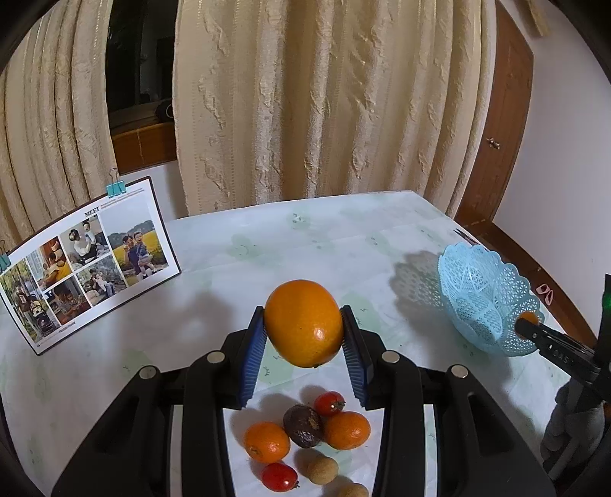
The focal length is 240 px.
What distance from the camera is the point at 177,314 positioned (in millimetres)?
254

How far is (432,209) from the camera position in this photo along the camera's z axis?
1.754 feet

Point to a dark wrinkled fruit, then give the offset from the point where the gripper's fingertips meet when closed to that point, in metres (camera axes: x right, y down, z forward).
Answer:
[304, 425], offset (0.001, 0.102, 0.019)

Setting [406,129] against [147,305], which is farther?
[406,129]

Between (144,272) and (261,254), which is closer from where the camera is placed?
(144,272)

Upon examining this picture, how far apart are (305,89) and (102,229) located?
1.722 feet

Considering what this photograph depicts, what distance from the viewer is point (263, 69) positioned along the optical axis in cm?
38.0

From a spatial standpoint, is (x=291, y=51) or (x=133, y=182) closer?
(x=133, y=182)

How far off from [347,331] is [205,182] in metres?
0.60

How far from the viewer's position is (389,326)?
0.878ft

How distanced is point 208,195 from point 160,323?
44.9cm

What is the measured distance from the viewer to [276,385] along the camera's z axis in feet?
0.67

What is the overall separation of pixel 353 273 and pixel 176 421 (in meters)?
0.29

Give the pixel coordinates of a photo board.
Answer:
(88,260)

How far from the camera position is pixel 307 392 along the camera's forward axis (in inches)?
7.95

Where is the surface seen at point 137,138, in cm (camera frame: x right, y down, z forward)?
(-43.3, -29.8, 44.9)

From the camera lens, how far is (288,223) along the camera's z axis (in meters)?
0.42

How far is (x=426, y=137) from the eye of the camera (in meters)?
0.73

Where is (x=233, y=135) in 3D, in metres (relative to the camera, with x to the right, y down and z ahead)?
(-0.171, -0.287, 0.509)
